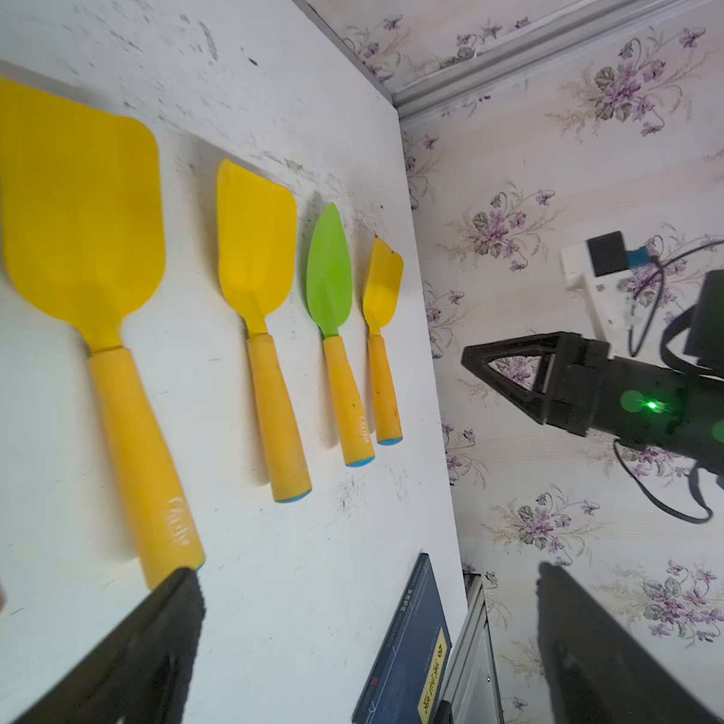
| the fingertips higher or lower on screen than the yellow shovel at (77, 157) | Lower. |
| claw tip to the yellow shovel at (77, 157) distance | 7.8 inches. |
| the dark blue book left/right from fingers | Right 1.0 inches. |
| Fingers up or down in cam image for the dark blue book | Down. |
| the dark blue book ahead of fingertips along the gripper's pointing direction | 6.1 inches. |
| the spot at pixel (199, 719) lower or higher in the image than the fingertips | Lower. |
